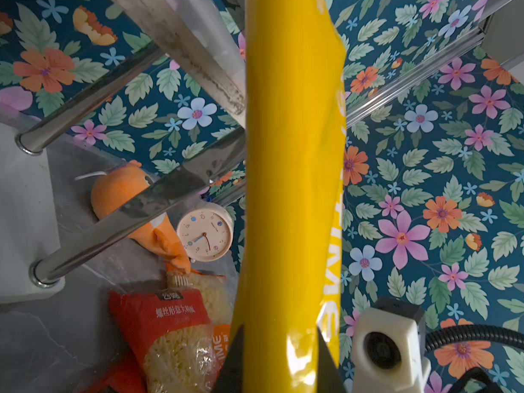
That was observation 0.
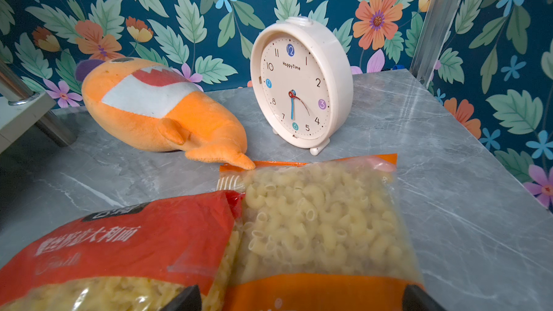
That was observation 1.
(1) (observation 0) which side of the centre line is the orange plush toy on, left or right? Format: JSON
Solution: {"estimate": "left"}
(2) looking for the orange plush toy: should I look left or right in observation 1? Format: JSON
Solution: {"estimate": "left"}
